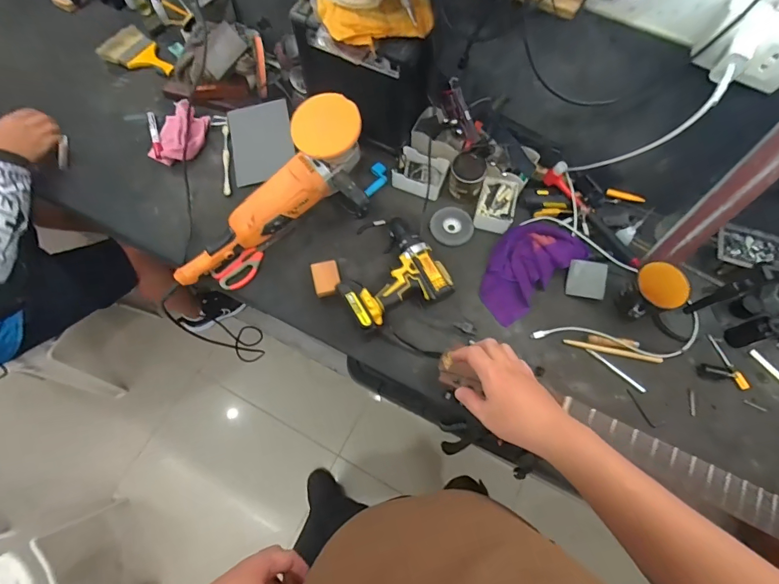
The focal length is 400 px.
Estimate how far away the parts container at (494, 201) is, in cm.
84.4
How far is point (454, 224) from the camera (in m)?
0.85
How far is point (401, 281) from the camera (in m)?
0.75
